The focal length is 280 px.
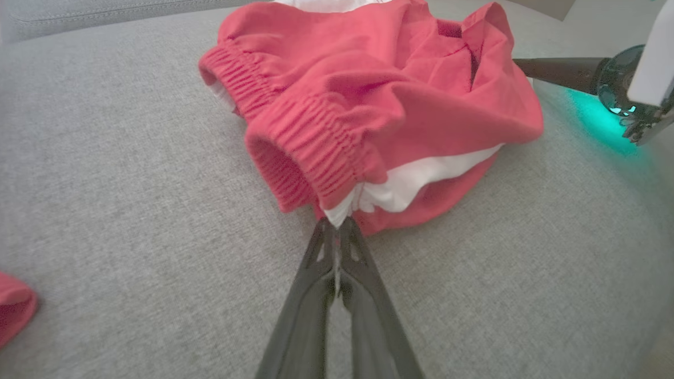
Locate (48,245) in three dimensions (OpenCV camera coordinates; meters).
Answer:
(-0.119, 0.023, 0.108)

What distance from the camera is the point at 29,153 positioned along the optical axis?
135 mm

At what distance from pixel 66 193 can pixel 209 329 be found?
9.5 centimetres

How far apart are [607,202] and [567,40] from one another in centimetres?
32.1

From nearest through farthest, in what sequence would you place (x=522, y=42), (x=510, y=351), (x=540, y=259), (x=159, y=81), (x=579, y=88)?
(x=510, y=351) < (x=540, y=259) < (x=159, y=81) < (x=579, y=88) < (x=522, y=42)

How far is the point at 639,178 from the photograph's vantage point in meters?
0.213

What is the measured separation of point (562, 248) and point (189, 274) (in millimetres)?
193

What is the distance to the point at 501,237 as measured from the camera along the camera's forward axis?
149mm

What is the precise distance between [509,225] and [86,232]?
0.207 m

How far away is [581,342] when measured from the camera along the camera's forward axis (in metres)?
0.128

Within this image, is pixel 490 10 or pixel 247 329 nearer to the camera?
pixel 247 329

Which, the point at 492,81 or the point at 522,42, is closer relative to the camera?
the point at 492,81

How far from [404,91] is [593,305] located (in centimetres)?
15.4

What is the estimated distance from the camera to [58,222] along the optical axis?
115mm

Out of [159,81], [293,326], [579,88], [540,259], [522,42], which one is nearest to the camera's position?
[293,326]

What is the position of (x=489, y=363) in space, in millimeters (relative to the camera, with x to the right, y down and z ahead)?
(65, 74, 113)

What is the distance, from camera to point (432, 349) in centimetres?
11.1

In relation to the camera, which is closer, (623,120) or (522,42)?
(623,120)

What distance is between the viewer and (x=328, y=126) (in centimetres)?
8.2

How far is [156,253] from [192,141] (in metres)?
0.067

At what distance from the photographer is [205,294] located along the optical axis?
0.351 feet

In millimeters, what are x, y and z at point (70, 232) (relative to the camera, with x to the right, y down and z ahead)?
(-113, 18, 113)

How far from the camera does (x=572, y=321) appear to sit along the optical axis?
0.133 meters
